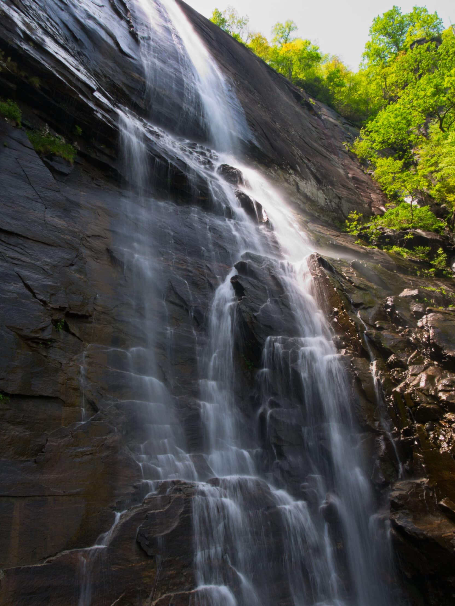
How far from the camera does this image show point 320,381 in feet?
28.4

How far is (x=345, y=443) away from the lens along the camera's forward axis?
8.02 metres

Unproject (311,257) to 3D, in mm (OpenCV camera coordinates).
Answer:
(2515, -1363, 11803)

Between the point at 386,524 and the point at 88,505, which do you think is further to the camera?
the point at 386,524

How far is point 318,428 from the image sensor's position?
8.15 m

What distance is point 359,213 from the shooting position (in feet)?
65.9

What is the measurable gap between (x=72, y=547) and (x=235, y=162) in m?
15.7

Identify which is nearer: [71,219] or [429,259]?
[71,219]

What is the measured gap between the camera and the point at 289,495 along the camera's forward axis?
7.04 meters

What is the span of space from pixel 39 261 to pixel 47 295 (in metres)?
0.77

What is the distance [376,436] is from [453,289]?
8.05 metres

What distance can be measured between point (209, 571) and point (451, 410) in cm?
532

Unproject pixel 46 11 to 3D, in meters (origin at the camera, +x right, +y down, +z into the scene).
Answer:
(-5.83, -9.38, 12.66)

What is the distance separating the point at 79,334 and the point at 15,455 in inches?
93.7

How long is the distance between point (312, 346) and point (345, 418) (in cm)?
178

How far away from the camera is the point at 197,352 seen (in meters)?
8.50

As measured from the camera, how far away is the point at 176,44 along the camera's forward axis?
19.4 meters

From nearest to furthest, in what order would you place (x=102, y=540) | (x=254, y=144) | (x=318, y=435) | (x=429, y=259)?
(x=102, y=540) < (x=318, y=435) < (x=429, y=259) < (x=254, y=144)

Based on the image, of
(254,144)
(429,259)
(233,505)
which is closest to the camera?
(233,505)

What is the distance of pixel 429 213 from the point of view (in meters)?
16.3

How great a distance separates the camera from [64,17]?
1354 centimetres

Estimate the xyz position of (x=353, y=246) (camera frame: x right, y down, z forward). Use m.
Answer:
(5.00, -2.26, 15.69)

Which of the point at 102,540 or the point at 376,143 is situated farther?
the point at 376,143
